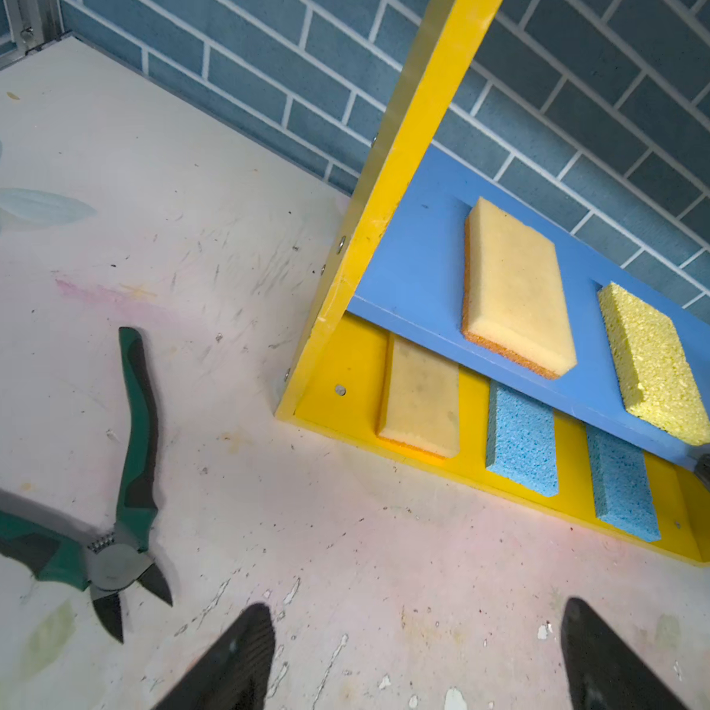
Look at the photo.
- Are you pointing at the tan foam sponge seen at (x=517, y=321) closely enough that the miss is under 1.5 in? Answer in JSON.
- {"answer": false}
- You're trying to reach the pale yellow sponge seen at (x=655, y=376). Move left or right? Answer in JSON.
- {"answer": "right"}
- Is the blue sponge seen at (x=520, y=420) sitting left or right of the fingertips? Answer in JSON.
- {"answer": "right"}
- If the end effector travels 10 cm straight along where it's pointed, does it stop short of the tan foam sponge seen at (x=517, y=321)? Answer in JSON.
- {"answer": true}
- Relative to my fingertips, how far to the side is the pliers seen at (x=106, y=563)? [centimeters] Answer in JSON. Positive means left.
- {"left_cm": 16.2}
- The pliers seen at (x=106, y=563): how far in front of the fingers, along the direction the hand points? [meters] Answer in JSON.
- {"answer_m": 0.092}
